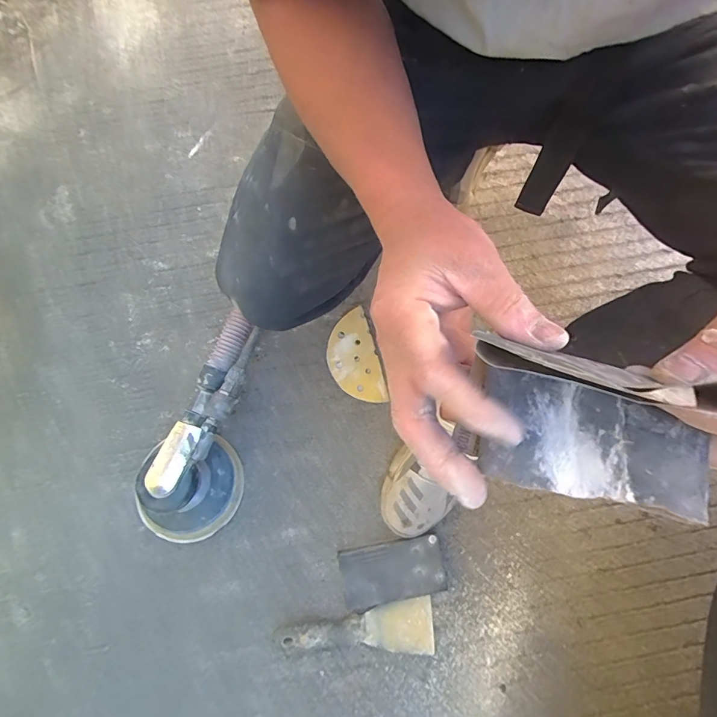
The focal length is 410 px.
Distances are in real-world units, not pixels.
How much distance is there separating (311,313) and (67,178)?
52.5 cm

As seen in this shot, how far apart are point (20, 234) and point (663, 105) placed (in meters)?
0.799

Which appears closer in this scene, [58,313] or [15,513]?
[15,513]

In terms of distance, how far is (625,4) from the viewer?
0.232 meters

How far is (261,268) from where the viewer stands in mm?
417

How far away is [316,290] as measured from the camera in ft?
1.437

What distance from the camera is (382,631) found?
518 millimetres

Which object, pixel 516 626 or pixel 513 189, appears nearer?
pixel 516 626

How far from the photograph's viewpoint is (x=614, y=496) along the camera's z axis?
0.550 feet

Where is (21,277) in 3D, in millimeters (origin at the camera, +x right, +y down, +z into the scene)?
(-505, -122, 620)

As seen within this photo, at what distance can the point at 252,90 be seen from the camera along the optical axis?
2.367 ft

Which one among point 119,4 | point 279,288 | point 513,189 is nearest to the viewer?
point 279,288

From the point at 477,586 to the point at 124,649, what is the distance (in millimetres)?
453

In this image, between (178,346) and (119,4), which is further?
(119,4)

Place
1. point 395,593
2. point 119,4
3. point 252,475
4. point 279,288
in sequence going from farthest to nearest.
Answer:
point 119,4 > point 252,475 > point 395,593 > point 279,288

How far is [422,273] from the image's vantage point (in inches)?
7.78

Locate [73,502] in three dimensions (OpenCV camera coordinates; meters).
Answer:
(-0.383, 0.193, 0.554)

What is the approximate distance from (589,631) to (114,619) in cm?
60.4

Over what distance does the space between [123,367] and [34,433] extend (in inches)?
5.67

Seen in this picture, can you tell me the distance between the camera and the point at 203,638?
523mm

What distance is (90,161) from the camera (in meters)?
0.681

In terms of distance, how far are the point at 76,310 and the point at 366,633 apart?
1.961 ft

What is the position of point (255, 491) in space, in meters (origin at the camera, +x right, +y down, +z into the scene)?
(-0.141, 0.181, 0.562)
